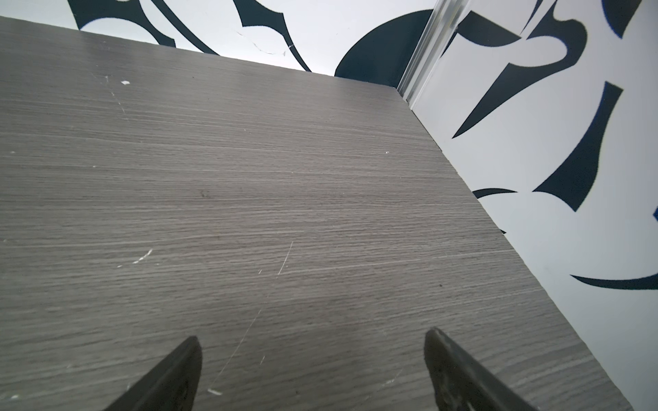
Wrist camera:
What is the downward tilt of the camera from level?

Approximately 45°.

